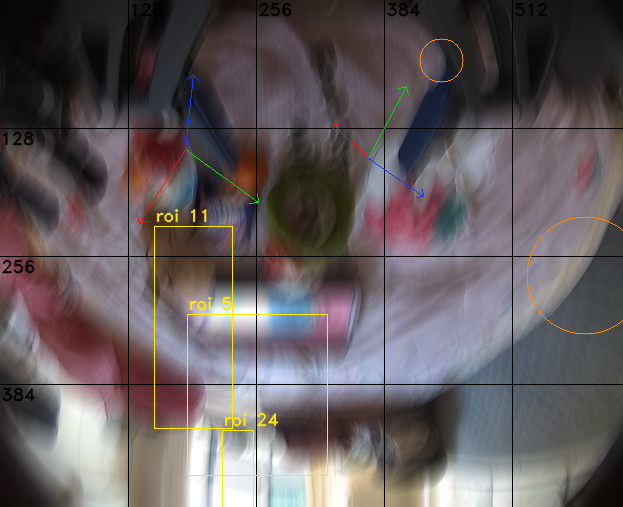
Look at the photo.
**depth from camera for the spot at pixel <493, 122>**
About 0.150 metres.

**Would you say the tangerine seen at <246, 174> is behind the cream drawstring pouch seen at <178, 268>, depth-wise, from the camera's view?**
Nope.

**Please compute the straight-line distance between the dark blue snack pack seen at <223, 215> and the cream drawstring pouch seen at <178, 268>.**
About 0.084 metres.

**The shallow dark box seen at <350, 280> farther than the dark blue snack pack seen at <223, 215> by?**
About 0.075 metres.

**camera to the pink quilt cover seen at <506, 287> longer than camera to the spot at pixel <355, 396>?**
Nope.

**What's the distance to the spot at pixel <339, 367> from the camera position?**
About 0.547 metres.

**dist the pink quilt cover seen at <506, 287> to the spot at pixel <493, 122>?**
About 0.295 metres.

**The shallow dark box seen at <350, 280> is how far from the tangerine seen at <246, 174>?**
About 0.169 metres.

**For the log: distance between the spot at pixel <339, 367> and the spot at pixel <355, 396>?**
About 0.371 metres.

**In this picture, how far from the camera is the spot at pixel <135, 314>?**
About 0.406 metres.

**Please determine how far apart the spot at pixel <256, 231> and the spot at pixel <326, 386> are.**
About 0.654 metres.

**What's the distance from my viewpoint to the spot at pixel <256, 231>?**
About 0.241 metres.

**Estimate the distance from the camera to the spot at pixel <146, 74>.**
About 0.129 metres.

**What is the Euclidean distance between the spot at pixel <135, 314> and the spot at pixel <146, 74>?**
About 0.485 metres.

